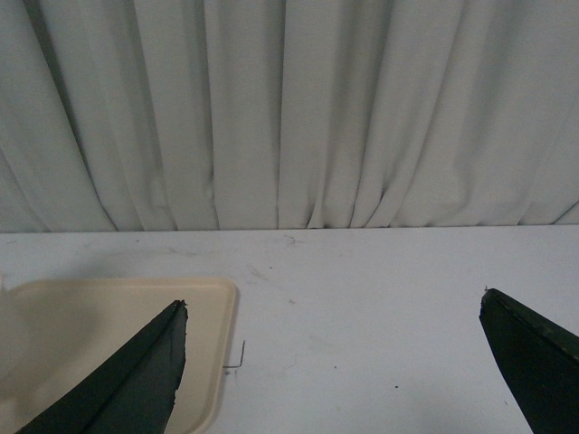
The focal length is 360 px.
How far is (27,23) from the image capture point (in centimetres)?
42.2

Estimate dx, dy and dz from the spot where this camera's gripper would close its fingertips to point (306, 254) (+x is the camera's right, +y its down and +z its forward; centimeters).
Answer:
(1.7, 2.9, 45.8)

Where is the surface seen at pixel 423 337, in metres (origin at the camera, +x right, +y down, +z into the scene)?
(0.155, 0.135, 0.414)

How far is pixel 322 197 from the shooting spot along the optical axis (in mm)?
570

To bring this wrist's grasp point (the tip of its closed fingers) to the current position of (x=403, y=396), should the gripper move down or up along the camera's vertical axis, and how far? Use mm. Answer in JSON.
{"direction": "down", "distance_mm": 150}

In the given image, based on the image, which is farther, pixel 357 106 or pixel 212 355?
pixel 357 106

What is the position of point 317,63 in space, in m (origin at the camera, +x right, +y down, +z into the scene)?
(0.034, -0.194, 0.441)

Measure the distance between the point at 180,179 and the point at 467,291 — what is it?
0.439 metres

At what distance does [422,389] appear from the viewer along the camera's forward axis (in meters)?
0.358

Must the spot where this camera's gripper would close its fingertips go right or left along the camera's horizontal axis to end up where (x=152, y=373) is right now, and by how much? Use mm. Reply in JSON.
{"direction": "left", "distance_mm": 38}

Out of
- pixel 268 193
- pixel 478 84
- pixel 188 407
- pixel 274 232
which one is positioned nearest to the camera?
pixel 188 407

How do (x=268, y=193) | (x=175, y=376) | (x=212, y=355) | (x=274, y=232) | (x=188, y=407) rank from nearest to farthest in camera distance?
1. (x=175, y=376)
2. (x=188, y=407)
3. (x=212, y=355)
4. (x=268, y=193)
5. (x=274, y=232)

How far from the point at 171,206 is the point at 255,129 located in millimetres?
195

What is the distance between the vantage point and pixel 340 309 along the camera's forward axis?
1.496 ft

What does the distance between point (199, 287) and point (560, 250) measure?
551mm

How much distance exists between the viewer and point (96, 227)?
2.027 feet

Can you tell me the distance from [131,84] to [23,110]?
0.150 m

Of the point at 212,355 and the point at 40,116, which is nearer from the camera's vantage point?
the point at 212,355

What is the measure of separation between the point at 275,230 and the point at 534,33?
44.1 cm

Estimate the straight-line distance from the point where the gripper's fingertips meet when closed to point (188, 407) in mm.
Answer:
305

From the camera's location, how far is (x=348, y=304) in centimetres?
46.4

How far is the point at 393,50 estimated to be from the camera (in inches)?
16.97

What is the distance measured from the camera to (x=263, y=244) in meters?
0.582

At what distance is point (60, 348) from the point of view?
1.330 ft

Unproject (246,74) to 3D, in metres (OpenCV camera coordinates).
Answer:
(-0.055, -0.187, 0.457)

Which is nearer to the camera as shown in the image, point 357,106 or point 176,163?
point 357,106

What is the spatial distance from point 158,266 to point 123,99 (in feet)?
0.781
